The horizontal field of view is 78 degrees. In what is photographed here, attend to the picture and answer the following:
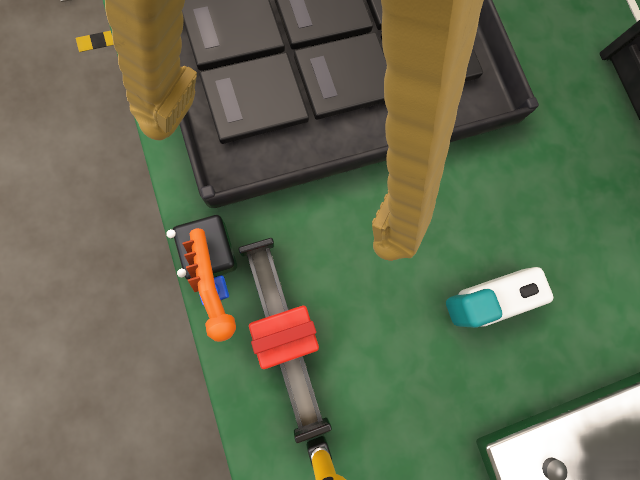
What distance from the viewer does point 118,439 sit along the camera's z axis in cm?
125.0

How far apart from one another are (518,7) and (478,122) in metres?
0.290

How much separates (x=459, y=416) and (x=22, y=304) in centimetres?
137.4

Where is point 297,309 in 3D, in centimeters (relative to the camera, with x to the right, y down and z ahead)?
(-3.1, 9.5, 54.1)

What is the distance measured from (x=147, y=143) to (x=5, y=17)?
1.409 meters

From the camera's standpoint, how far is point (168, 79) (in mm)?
204

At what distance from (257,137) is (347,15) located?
0.853ft

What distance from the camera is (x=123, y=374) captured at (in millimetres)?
1286

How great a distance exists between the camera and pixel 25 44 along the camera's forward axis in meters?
1.456

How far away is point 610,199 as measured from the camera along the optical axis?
0.675m

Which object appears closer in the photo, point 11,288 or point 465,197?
point 465,197

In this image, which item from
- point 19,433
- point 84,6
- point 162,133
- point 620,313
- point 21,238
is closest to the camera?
point 162,133

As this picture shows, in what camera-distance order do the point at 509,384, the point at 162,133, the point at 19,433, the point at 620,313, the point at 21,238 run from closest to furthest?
the point at 162,133, the point at 509,384, the point at 620,313, the point at 19,433, the point at 21,238

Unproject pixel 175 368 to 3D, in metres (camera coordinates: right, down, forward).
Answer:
(-0.475, 0.422, 1.305)

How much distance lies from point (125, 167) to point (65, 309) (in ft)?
1.699

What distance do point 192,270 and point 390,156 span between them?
15.55 inches

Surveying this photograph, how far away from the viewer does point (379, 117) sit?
0.654 meters

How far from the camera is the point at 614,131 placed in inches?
27.58

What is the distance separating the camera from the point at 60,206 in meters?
1.363

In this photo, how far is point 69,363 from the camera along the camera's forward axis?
1.276 metres

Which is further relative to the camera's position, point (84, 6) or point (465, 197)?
point (84, 6)

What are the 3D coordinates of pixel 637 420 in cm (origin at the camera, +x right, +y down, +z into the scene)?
(46.1, 26.2, 57.6)

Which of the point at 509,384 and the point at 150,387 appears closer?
the point at 509,384
